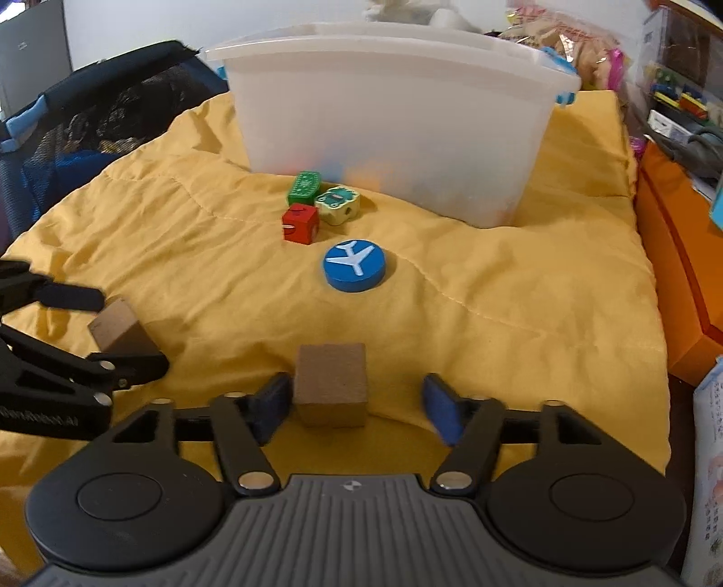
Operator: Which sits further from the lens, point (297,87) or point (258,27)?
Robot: point (258,27)
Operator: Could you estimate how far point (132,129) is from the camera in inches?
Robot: 29.8 inches
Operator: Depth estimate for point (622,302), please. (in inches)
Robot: 7.0 inches
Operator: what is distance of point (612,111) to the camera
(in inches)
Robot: 10.7 inches
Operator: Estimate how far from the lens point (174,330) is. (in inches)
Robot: 6.8 inches
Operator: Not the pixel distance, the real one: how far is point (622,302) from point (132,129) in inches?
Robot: 46.1 inches
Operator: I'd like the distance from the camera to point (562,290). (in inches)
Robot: 7.4 inches
